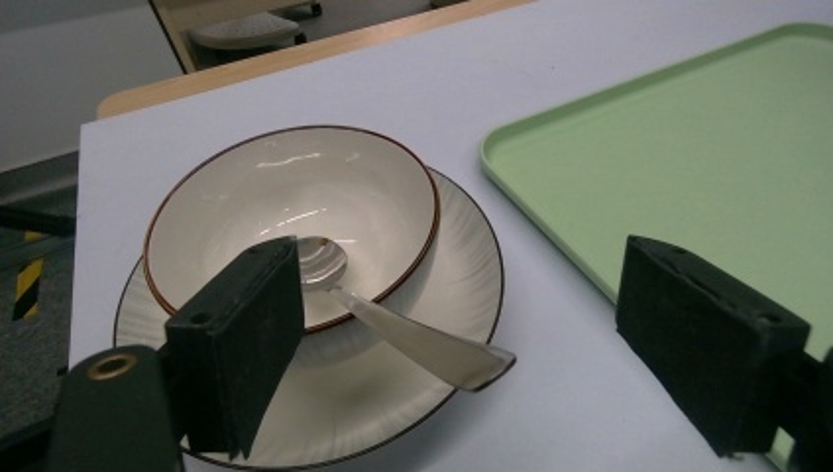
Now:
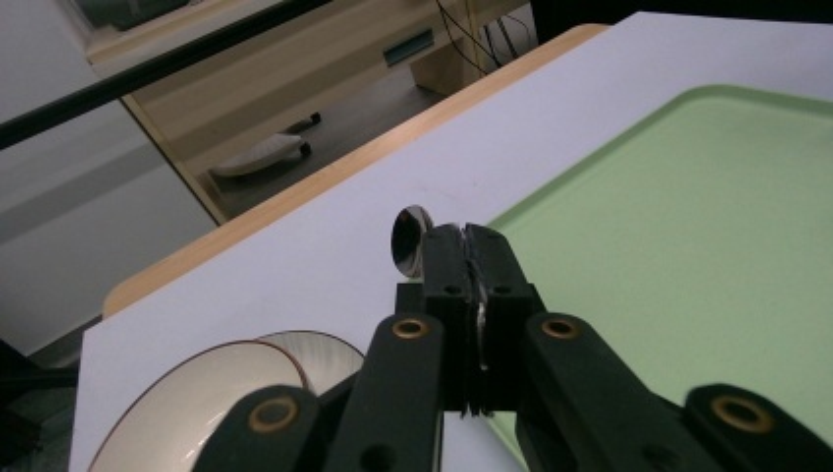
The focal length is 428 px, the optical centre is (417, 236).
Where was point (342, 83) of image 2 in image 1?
out of view
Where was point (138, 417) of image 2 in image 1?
[211, 179]
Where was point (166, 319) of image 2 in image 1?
[188, 129]
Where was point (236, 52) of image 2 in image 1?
out of view
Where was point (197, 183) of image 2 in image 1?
[178, 37]
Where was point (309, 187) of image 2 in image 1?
[352, 41]
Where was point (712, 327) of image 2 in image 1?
[815, 229]
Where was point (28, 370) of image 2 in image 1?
out of view
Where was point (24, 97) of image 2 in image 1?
out of view
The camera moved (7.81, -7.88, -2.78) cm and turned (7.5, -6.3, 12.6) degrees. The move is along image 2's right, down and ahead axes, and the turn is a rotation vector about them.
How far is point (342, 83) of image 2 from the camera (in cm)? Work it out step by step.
Match in image 1: out of view, so can't triangulate
Depth: about 146.9 cm
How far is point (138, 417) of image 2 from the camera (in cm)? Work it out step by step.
Match in image 1: (211, 179)
Lens distortion: small
Without the rotation = (211, 179) rotated by (-7.5, 6.3, -12.6) degrees = (265, 275)
Parallax in y = 275 - 417 = -142 px
Pixels from centre = 275 - 236 = 39 px
Depth = (focal length * move down - pixels from centre * move ahead) / parallax = (428 * (-7.88) - 39 * (-2.78)) / (-142) = (-3372.64 - (-108.42)) / (-142) = -3264.22 / (-142) = 23.0 cm
